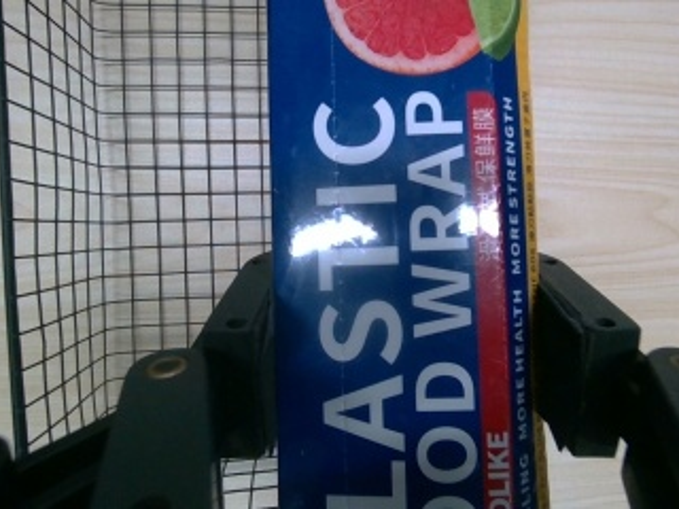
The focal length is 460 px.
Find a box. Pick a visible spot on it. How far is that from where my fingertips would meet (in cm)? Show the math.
Where the fingertips would meet: pixel (398, 280), depth ≈ 11.2 cm
Box: pixel (402, 111), depth ≈ 7.4 cm
Ahead = object depth - fingertip depth = 7.4 - 11.2 = -3.8 cm
Right of the fingertips ≈ -0.3 cm
Down from the fingertips ≈ -2.9 cm
Total distance = √(ahead² + right² + down²) = √((-3.8)² + (-0.3)² + (-2.9)²) = 4.8 cm
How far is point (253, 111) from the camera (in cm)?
22.7
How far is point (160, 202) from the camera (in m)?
0.223
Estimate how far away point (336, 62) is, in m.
0.075
